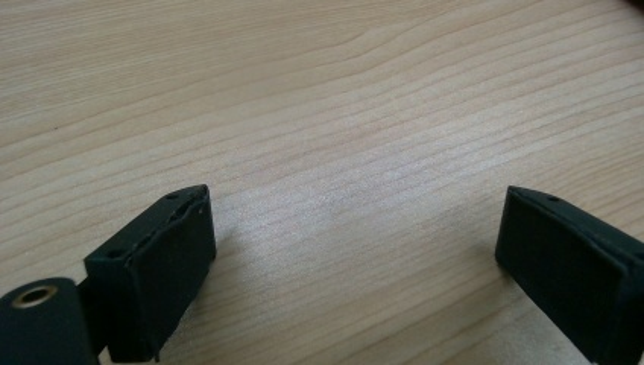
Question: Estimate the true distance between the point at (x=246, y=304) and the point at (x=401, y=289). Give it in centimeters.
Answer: 4.5 centimeters.

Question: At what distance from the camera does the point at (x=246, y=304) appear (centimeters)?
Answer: 9.5 centimeters.

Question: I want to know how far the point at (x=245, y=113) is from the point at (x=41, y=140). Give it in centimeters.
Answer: 7.5 centimeters.

